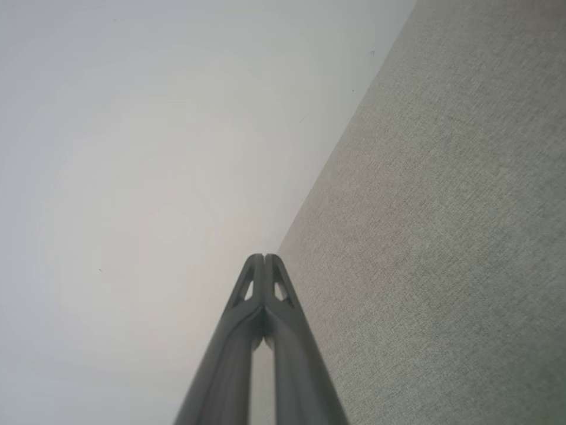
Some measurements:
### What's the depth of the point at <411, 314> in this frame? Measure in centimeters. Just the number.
19.7

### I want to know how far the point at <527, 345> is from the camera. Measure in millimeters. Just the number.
136

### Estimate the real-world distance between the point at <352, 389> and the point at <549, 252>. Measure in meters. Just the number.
0.158

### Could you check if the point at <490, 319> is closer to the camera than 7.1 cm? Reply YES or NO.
NO.

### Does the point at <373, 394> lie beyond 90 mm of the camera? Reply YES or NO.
YES.

